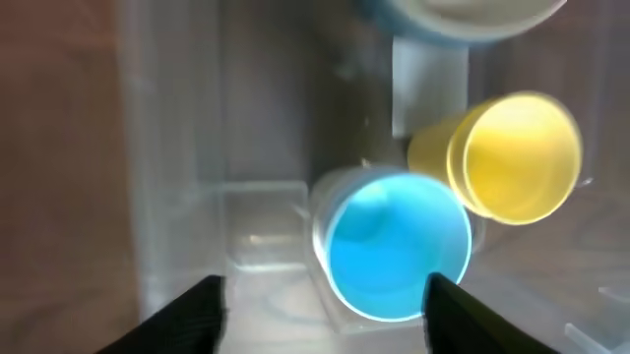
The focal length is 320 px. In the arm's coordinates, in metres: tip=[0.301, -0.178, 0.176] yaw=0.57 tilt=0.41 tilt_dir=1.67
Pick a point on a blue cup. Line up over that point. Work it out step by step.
Blue cup: at (397, 239)
Spot straight below the gripper: (274, 196)
Gap right in the image: about 0.086 m
Gap up in the image: about -0.025 m
Image right, in the arm's axes = (cos(yaw), sin(yaw)) = (cos(0.57), sin(0.57)) = (0.842, 0.540)
Image up, in the arm's axes = (-sin(yaw), cos(yaw)) = (-0.540, 0.842)
Move = gap right * image right + gap up * image up = 0.086 * (0.842, 0.540) + (-0.025) * (-0.540, 0.842) = (0.086, 0.025) m
New position = tip + move = (0.301, -0.178) + (0.086, 0.025) = (0.387, -0.153) m
Length of the move = sqrt(0.086^2 + 0.025^2) = 0.090 m
Lined up already (within 0.02 m)? 0.090 >= 0.02, so no
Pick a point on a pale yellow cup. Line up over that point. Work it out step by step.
Pale yellow cup: at (502, 152)
Spot straight below the gripper: (274, 196)
Gap right in the image: about 0.168 m
Gap up in the image: about 0.040 m
Image right, in the arm's axes = (cos(yaw), sin(yaw)) = (cos(0.57), sin(0.57)) = (0.842, 0.540)
Image up, in the arm's axes = (-sin(yaw), cos(yaw)) = (-0.540, 0.842)
Move = gap right * image right + gap up * image up = 0.168 * (0.842, 0.540) + 0.040 * (-0.540, 0.842) = (0.120, 0.124) m
New position = tip + move = (0.301, -0.178) + (0.120, 0.124) = (0.421, -0.054) m
Length of the move = sqrt(0.120^2 + 0.124^2) = 0.173 m
Lined up already (within 0.02 m)? 0.173 >= 0.02, so no
